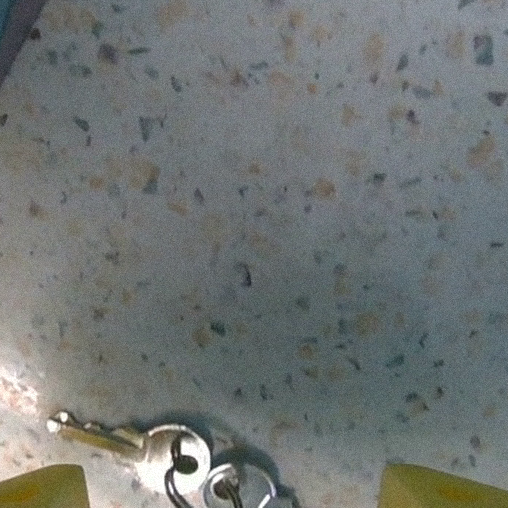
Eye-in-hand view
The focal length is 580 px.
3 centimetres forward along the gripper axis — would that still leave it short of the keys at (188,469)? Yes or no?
no
